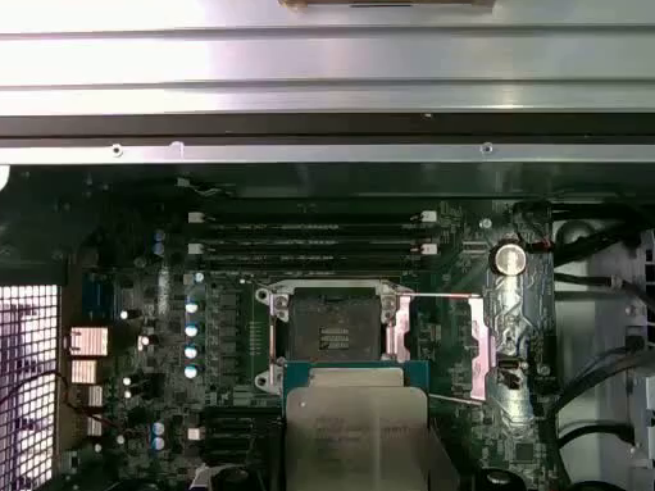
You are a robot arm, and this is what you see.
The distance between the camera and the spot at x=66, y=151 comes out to 189 millimetres.
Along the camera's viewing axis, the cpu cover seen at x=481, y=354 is 324 millimetres out.
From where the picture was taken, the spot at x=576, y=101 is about 356 millimetres away.
